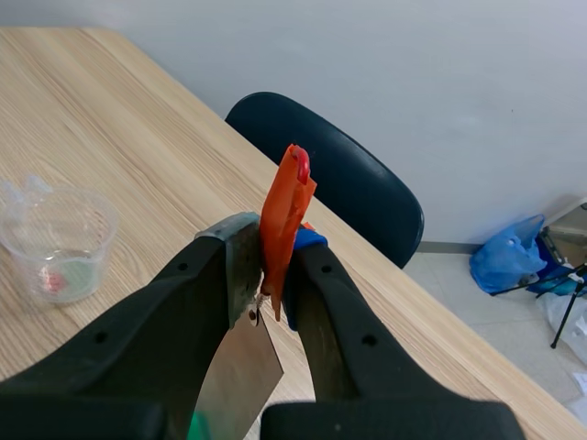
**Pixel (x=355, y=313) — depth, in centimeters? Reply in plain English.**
Pixel (x=355, y=313) lies at roughly 7.3 centimeters from the camera.

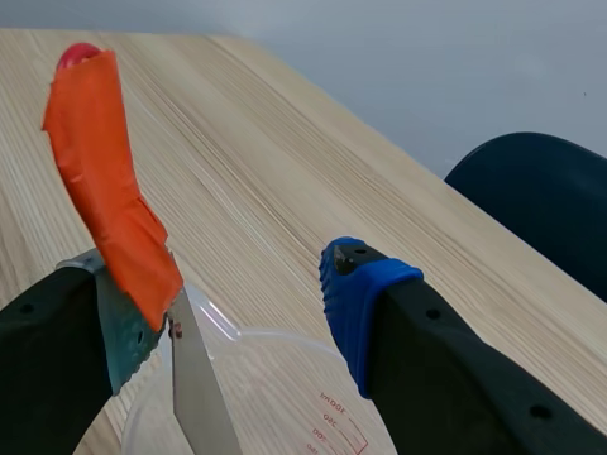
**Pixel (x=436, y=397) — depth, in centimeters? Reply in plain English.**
Pixel (x=436, y=397) lies at roughly 6.9 centimeters from the camera.

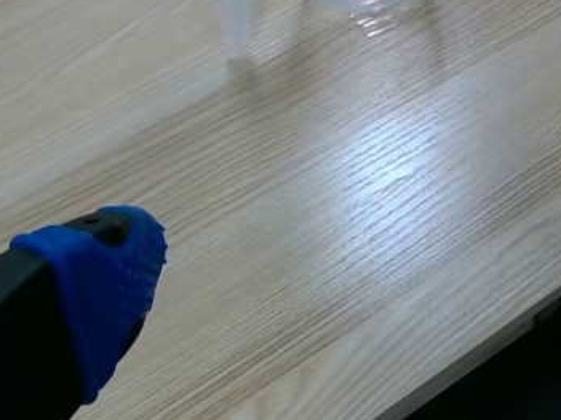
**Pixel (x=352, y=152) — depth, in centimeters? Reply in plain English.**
Pixel (x=352, y=152) lies at roughly 32.2 centimeters from the camera.

